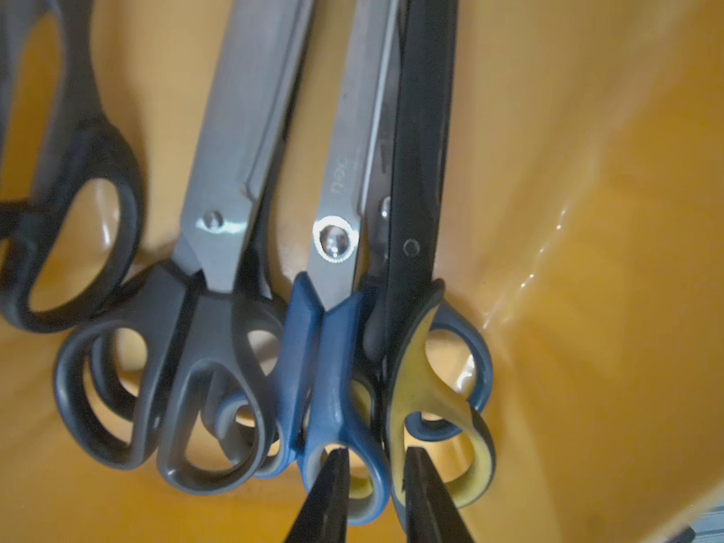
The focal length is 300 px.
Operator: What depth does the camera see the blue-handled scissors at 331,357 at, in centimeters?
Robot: Around 8.8 centimeters
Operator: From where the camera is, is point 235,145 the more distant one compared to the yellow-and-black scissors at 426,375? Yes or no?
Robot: No
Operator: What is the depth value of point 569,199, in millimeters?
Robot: Around 92 millimeters
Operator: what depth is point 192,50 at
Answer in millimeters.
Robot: Around 78 millimeters
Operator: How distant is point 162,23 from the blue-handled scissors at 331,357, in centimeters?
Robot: Around 8.7 centimeters
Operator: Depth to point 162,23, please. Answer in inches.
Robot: Around 3.0 inches
